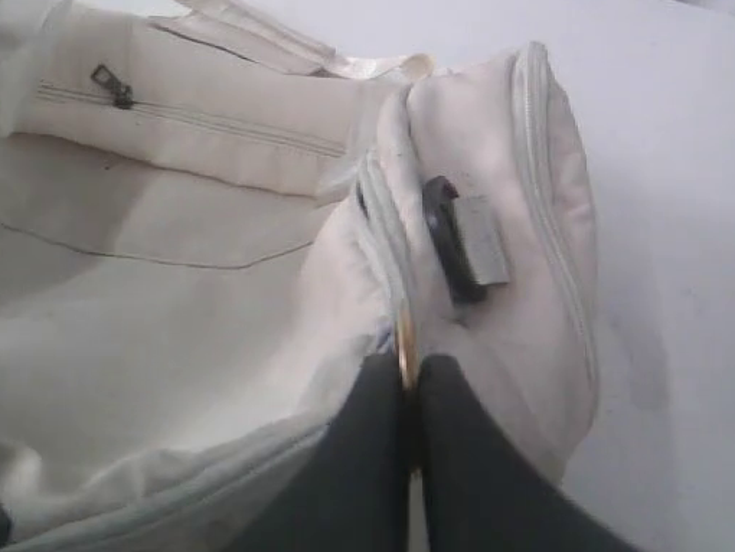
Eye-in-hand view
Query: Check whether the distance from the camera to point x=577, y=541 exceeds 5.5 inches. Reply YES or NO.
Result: NO
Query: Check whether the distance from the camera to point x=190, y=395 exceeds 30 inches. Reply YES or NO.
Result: NO
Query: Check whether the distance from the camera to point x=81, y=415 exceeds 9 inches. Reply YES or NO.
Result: YES
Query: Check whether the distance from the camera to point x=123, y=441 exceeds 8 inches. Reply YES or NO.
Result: YES
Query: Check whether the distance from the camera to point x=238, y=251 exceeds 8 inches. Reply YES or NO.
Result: YES
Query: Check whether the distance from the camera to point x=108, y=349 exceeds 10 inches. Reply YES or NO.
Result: YES
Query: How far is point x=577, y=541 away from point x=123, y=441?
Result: 11.6 inches
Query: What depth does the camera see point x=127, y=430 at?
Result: 13.1 inches
